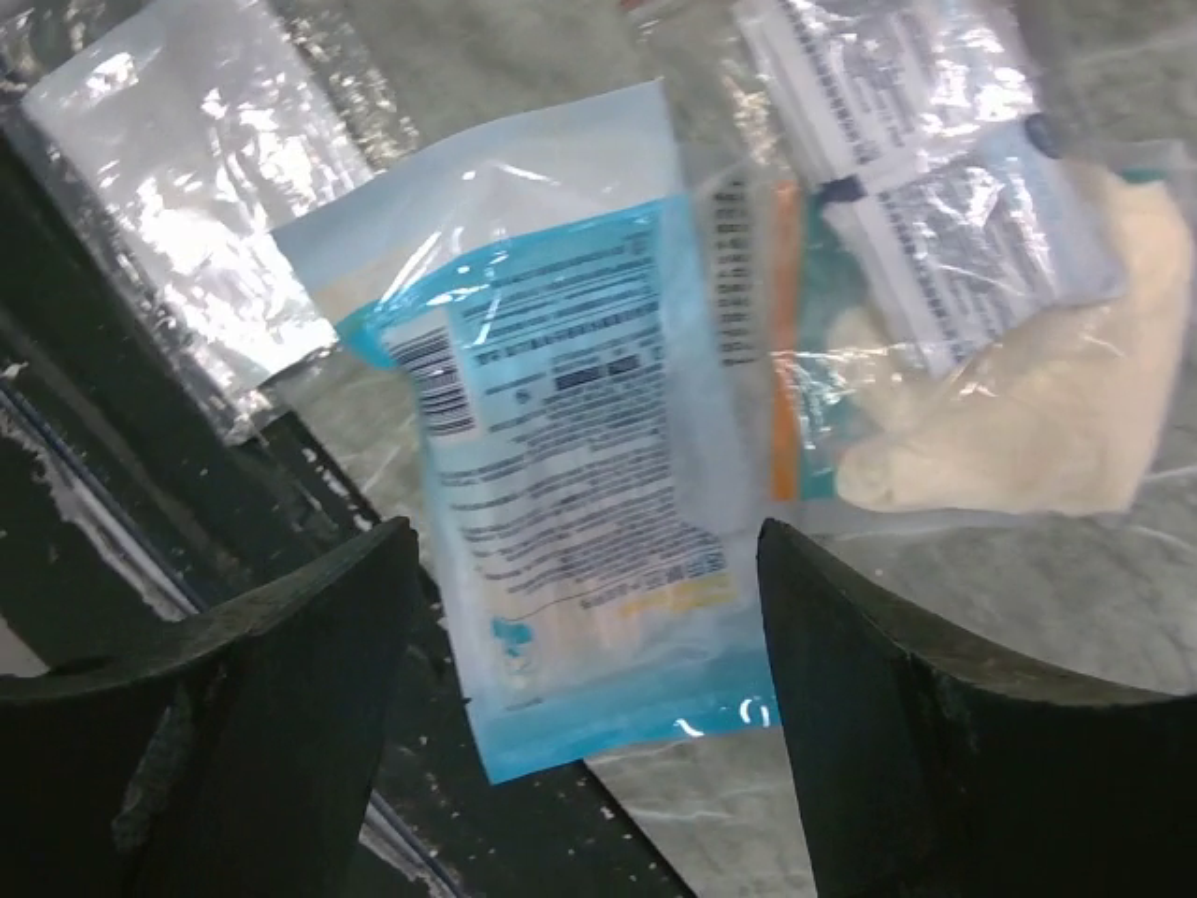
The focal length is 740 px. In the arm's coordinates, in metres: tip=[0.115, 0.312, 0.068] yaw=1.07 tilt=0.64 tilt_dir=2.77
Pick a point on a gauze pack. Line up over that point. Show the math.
Gauze pack: at (517, 266)
Where the gripper would land: (613, 472)
Error right in the image ≈ -0.021 m
Error up in the image ≈ 0.053 m
Image right, in the arm's axes = (cos(yaw), sin(yaw)) = (cos(1.07), sin(1.07)) = (0.480, 0.877)
Image up, in the arm's axes = (-sin(yaw), cos(yaw)) = (-0.877, 0.480)
Move = error right × image right + error up × image up = -0.021 × (0.480, 0.877) + 0.053 × (-0.877, 0.480) = (-0.057, 0.007) m
Target = tip + move = (0.115, 0.312) + (-0.057, 0.007) = (0.058, 0.319) m
Length of the move = √((-0.057)² + 0.007²) = 0.057 m
Lined up before moving (within 0.02 m)? 0.057 ≥ 0.02, so no
